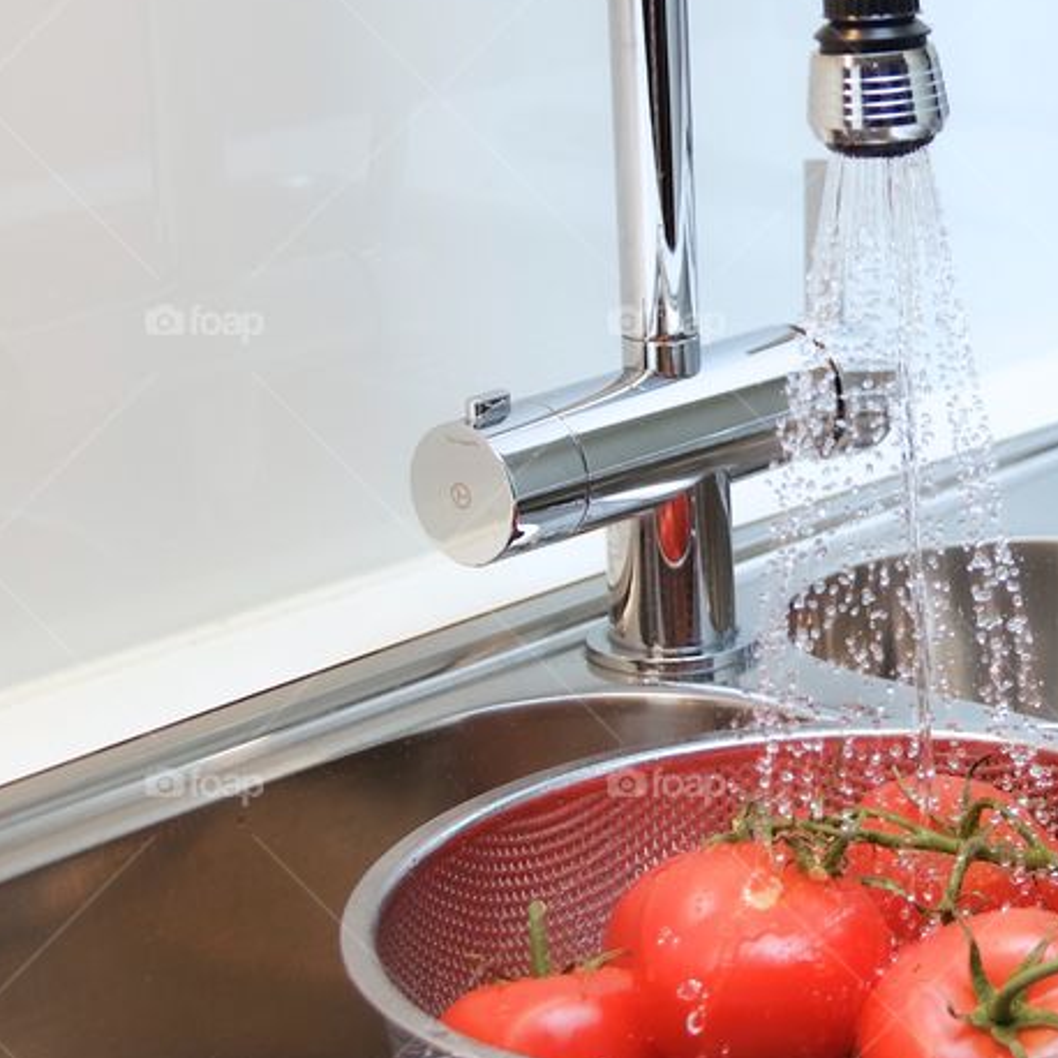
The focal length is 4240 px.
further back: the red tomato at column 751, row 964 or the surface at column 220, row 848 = The surface at column 220, row 848.
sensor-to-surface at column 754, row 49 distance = 1.329 m.
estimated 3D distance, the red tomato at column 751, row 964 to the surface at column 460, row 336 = 0.332 m.
